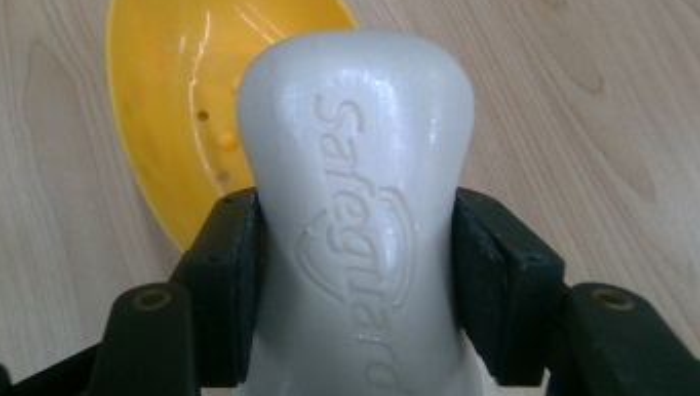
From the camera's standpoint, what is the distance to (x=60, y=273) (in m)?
0.164

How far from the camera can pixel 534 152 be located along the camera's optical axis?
0.194m

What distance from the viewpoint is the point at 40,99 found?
17.6cm

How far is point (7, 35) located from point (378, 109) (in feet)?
0.643

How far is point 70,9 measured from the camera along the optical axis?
18.5 centimetres

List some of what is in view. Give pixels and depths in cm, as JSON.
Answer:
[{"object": "yellow dish", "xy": [193, 89], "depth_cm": 15.6}]

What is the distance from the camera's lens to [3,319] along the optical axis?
15.9 centimetres

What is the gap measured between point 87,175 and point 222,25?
0.081 m

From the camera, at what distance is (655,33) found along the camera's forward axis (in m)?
0.212

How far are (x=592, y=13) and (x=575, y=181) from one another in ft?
0.264

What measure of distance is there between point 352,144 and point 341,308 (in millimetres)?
25

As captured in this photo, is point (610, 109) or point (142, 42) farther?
point (610, 109)

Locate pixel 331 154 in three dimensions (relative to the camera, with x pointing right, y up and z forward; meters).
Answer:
(-0.003, 0.007, 0.068)

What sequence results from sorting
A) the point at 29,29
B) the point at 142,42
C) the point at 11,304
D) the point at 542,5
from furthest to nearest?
the point at 542,5 → the point at 29,29 → the point at 11,304 → the point at 142,42

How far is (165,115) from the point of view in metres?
0.145

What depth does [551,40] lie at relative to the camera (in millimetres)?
206

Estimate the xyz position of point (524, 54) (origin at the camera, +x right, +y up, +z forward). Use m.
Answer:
(0.077, 0.064, 0.203)

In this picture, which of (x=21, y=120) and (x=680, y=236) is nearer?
(x=21, y=120)
